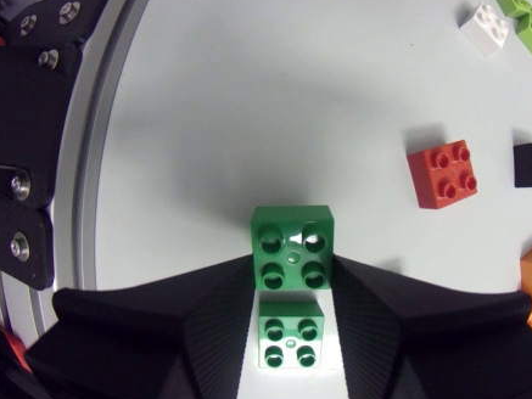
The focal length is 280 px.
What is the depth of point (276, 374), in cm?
13.7
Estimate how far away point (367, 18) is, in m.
0.147
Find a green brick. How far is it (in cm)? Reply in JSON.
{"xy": [292, 229], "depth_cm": 10.6}
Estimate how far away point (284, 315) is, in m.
0.121
